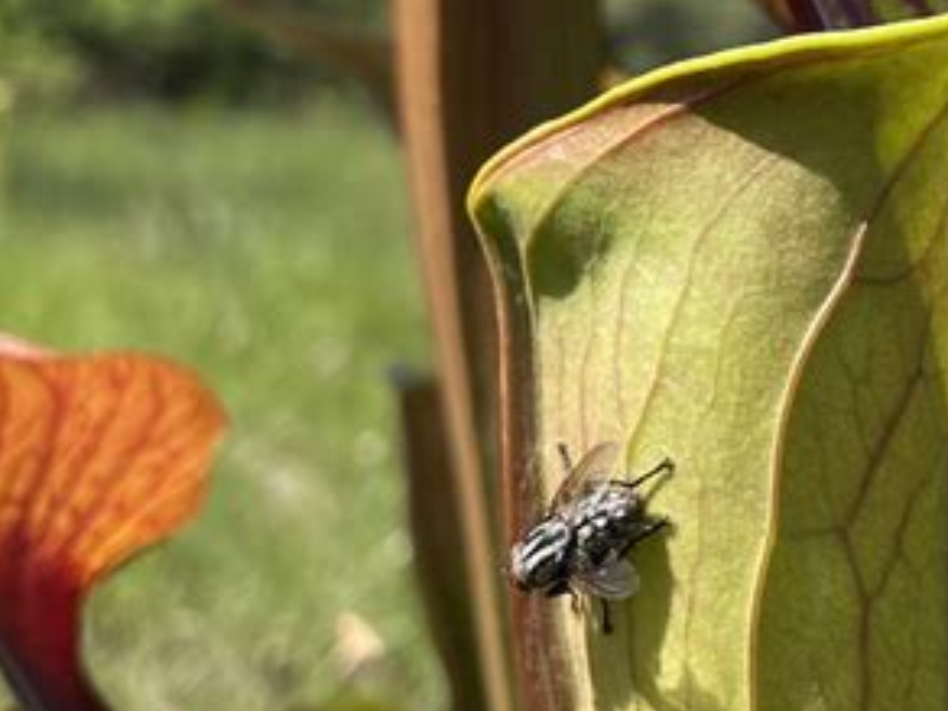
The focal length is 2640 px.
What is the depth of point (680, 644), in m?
0.17
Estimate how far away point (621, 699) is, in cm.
17.2
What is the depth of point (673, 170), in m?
0.17
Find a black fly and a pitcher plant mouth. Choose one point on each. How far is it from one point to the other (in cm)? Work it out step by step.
Black fly: at (589, 534), depth ≈ 16.7 cm
Pitcher plant mouth: at (761, 60), depth ≈ 16.1 cm
Offset across the image ≈ 3.2 cm
Depth offset = 16.7 − 16.1 = 0.6 cm
Straight-line distance = √(offset across the image² + depth offset²) = √(3.2² + 0.6²) = 3.3 cm
